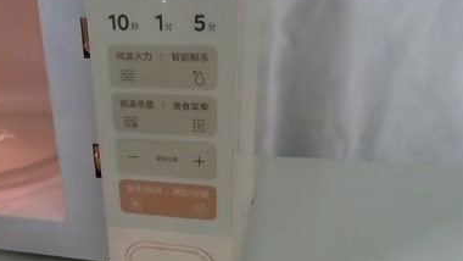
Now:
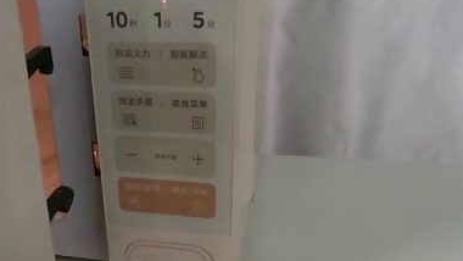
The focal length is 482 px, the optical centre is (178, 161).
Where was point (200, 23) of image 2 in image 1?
[201, 26]
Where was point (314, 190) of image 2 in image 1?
[315, 192]
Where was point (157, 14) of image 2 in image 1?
[159, 16]
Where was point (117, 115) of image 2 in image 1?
[118, 117]
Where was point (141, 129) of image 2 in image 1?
[142, 131]
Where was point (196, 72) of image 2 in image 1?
[197, 75]
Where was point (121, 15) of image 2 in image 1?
[122, 18]
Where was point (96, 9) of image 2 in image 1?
[98, 11]
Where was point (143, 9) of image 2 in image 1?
[144, 12]
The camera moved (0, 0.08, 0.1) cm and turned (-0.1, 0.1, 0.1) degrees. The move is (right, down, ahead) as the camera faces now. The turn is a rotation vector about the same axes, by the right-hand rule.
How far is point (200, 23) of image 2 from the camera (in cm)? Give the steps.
Match in image 1: (201, 26)
Lens distortion: small
Without the rotation = (201, 26) rotated by (0.1, -0.1, -0.1) degrees = (200, 25)
Disparity in y = 25 - 23 = 2 px, too small to triangulate
Depth by eye ~ 24.1 cm
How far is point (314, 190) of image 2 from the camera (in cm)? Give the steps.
Match in image 1: (315, 192)
Lens distortion: small
Without the rotation = (315, 192) rotated by (0.1, -0.1, -0.1) degrees = (314, 191)
Disparity in y = 191 - 190 = 1 px, too small to triangulate
Depth by eye ~ 47.5 cm
